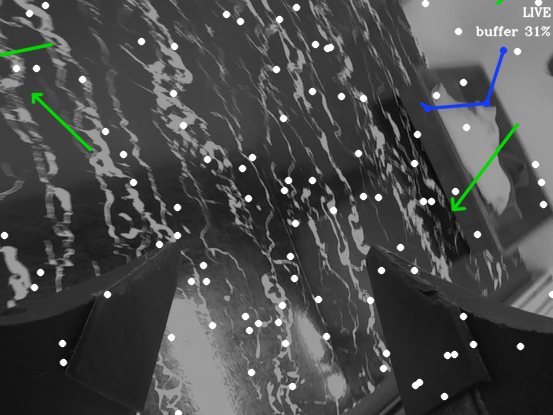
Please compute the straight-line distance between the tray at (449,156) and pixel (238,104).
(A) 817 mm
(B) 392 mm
B
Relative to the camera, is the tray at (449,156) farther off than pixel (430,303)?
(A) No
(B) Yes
B
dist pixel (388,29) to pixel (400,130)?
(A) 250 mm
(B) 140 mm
A
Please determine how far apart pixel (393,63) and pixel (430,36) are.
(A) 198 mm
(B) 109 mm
A
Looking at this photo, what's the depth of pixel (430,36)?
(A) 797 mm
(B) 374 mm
A
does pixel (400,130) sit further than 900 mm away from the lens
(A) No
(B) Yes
A
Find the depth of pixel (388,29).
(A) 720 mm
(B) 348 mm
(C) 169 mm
A
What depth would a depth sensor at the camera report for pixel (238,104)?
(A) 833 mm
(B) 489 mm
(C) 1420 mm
B
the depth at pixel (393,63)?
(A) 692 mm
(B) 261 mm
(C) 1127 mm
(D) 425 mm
A
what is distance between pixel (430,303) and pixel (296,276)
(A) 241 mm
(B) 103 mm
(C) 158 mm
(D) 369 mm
D
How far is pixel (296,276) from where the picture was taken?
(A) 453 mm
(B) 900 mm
A
